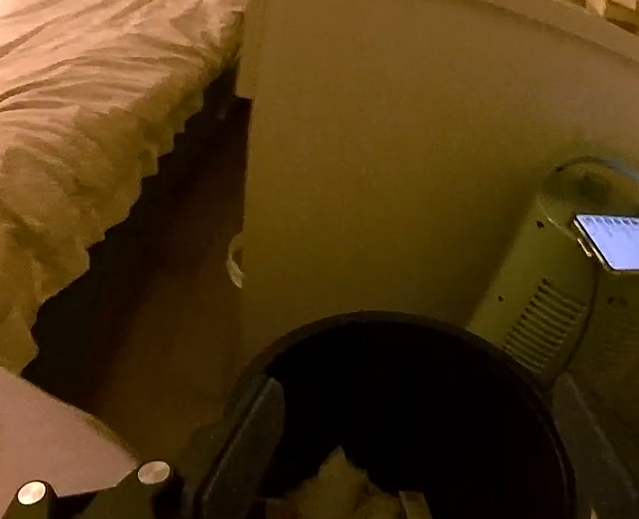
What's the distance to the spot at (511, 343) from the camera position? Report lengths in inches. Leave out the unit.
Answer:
17.6
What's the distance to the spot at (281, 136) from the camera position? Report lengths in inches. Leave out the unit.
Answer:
19.0
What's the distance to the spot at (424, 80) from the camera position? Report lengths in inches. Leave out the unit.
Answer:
16.5
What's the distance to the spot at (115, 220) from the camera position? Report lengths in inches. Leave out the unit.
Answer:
26.2
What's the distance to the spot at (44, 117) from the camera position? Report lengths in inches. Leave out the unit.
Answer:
21.9
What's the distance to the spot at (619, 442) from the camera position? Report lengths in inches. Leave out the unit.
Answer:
2.9
